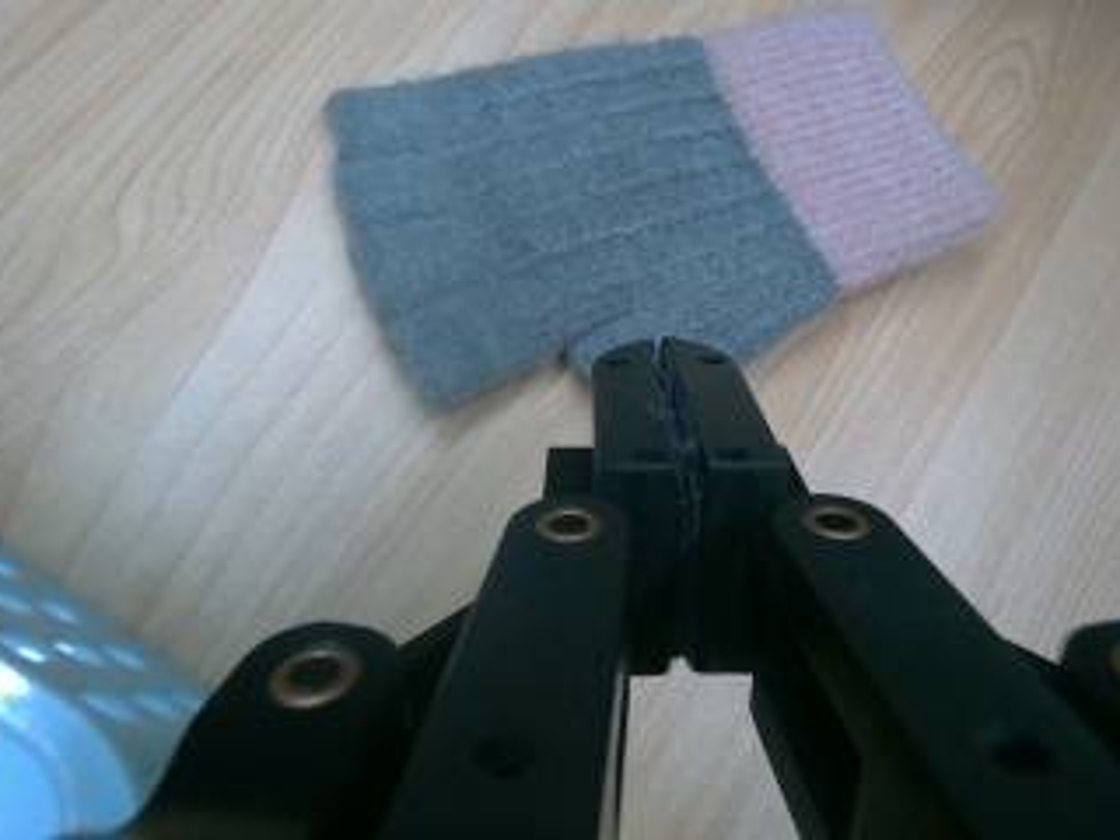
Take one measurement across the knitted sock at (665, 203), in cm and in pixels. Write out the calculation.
Real span: about 16.1 cm
Endpoints: (350, 254), (959, 157)
Apparent span = sqrt((959 - 350)^2 + (254 - 157)^2) = 617 px
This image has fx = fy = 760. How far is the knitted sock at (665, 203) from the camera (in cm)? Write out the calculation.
Distance = focal length * real span / apparent span = 760 * 16.1 / 617 = 19.8 cm
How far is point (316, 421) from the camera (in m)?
0.17
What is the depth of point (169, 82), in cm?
19.8
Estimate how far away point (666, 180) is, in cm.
19.7
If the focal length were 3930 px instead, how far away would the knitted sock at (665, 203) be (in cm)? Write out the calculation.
Distance = focal length * real span / apparent span = 3930 * 16.1 / 617 = 102.5 cm
